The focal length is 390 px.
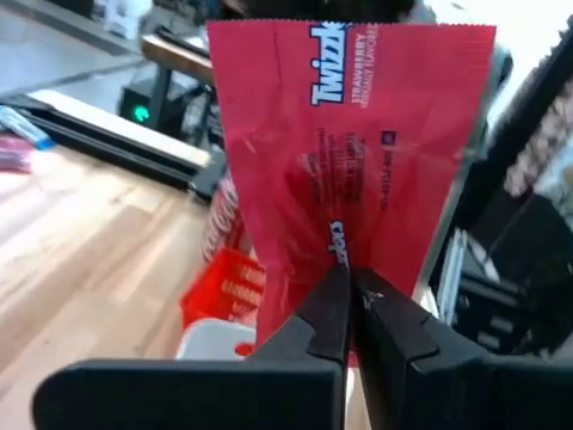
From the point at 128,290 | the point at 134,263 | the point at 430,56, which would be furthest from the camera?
the point at 134,263

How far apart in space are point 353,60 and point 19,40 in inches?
177.51

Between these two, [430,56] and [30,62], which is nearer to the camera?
[430,56]

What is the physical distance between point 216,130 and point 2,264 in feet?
7.923

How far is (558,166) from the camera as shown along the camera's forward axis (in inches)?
105.15

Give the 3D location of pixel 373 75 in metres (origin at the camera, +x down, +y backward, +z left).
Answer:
(-0.033, -0.090, -0.021)

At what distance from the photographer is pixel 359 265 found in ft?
0.356

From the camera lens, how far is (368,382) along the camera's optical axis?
0.275 feet

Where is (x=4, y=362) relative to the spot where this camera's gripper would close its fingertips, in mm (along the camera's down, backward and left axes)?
(94, -206, 237)

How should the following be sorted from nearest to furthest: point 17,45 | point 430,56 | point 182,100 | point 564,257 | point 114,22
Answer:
point 430,56
point 564,257
point 182,100
point 17,45
point 114,22

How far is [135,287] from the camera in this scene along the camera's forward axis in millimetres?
427

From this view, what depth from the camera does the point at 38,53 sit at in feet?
11.504

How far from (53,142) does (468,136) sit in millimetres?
664

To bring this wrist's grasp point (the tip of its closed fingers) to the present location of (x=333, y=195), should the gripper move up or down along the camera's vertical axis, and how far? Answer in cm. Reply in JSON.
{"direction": "up", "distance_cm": 2.5}

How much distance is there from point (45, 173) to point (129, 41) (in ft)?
17.235

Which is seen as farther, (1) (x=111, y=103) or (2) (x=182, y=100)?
(1) (x=111, y=103)

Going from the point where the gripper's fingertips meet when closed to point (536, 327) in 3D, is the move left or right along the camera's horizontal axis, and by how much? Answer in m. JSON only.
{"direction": "right", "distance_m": 0.435}

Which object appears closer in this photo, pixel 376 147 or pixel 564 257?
pixel 376 147

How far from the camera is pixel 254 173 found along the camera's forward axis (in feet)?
0.341

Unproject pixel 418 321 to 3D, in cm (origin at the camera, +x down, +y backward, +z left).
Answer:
(2.0, -7.0, -2.5)

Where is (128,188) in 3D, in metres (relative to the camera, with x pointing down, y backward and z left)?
(-0.039, -0.588, 0.231)

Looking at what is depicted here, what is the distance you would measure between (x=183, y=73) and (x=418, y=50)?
1647 mm

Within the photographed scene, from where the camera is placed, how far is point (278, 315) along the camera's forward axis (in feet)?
0.385

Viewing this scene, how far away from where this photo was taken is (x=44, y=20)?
442.9 centimetres

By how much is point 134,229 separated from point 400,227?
461mm

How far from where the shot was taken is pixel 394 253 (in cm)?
10.7

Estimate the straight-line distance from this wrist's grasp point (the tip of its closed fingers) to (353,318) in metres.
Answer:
0.019
